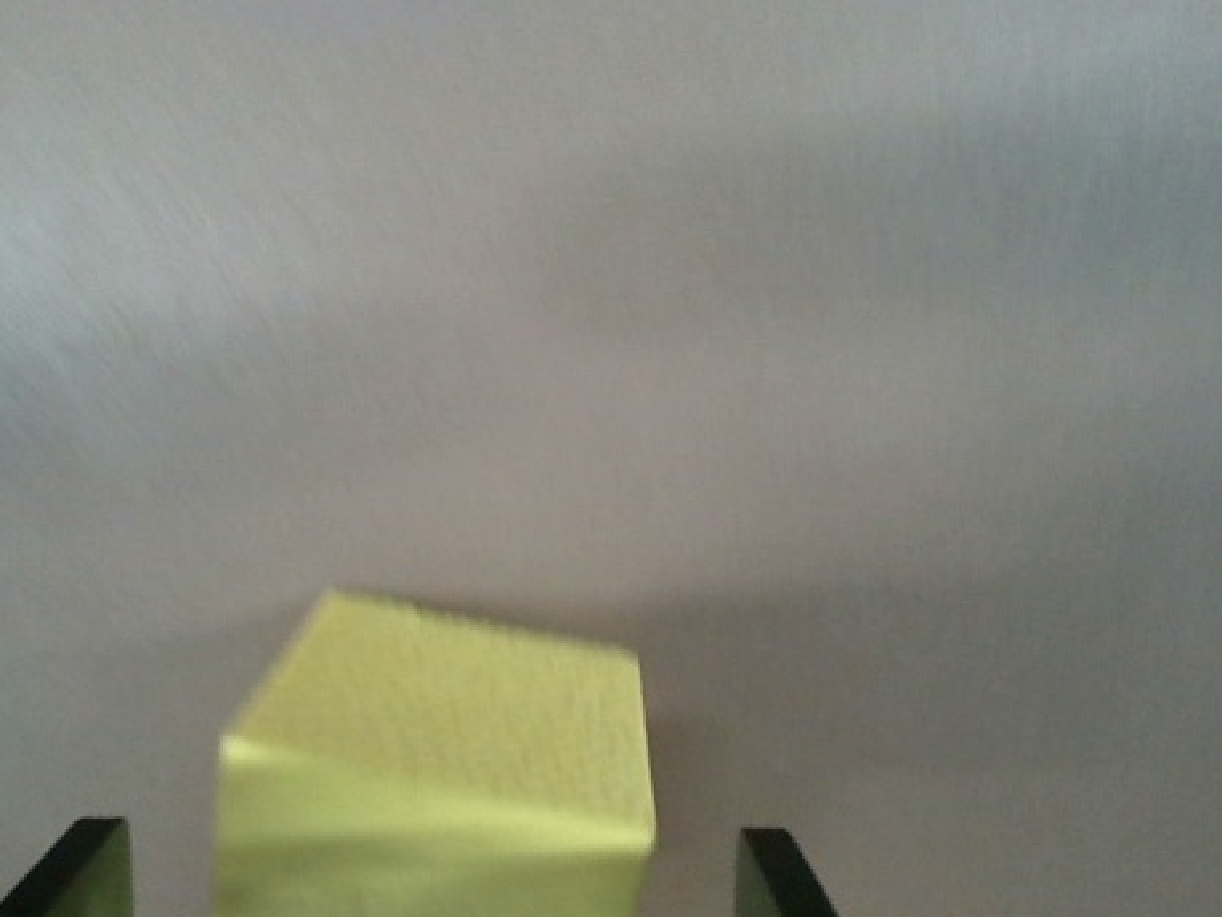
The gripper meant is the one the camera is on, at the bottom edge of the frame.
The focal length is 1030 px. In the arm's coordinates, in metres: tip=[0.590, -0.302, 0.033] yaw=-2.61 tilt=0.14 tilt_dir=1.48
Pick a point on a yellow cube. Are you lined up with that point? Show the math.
Yellow cube: at (429, 878)
Where the gripper would land: (435, 882)
Error right in the image: about 0.003 m
Error up in the image: about 0.015 m
Image right, in the arm's axes = (cos(yaw), sin(yaw)) = (cos(-2.61), sin(-2.61)) = (-0.862, -0.507)
Image up, in the arm's axes = (-sin(yaw), cos(yaw)) = (0.507, -0.862)
Move = error right * image right + error up * image up = 0.003 * (-0.862, -0.507) + 0.015 * (0.507, -0.862) = (0.005, -0.014) m
New position = tip + move = (0.590, -0.302) + (0.005, -0.014) = (0.595, -0.316) m
Length of the move = sqrt(0.005^2 + (-0.014)^2) = 0.015 m
Lined up (within 0.02 m)? 0.015 < 0.02, so yes
